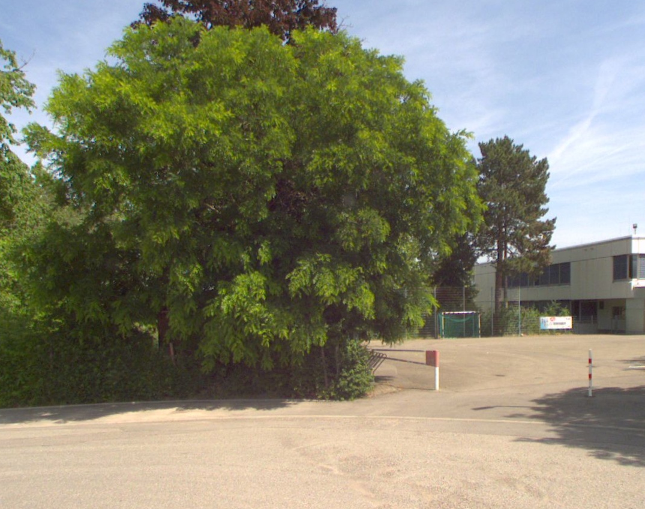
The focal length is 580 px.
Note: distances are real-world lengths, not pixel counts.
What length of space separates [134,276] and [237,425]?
5910mm

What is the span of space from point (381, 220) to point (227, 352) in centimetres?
538

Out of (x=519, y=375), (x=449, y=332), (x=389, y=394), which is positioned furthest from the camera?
(x=449, y=332)

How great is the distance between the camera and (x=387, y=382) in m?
16.3

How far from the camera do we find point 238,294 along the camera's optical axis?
13.2 meters

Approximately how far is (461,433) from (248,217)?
24.1ft

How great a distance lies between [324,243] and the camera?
51.8 ft

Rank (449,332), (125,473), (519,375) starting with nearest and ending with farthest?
(125,473) → (519,375) → (449,332)

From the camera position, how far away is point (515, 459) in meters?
7.03

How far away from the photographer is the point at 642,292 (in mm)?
46128

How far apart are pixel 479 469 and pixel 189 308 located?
9109 mm

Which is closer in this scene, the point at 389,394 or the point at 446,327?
the point at 389,394

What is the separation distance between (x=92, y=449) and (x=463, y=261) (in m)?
42.0

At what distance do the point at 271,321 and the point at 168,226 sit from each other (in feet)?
9.93

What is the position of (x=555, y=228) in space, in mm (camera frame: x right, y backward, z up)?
(18928, -47045, 1965)

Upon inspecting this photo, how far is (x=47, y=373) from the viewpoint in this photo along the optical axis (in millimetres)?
14966

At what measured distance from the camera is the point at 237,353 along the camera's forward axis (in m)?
14.0

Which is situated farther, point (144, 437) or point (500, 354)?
point (500, 354)

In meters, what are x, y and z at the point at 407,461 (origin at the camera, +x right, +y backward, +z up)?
(1.10, -7.11, -2.61)

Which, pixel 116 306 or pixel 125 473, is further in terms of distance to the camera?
pixel 116 306

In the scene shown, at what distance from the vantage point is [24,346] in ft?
49.2

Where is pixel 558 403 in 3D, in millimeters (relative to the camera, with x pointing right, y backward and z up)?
(4895, -11505, -3028)

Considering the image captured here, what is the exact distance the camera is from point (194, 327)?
53.9ft
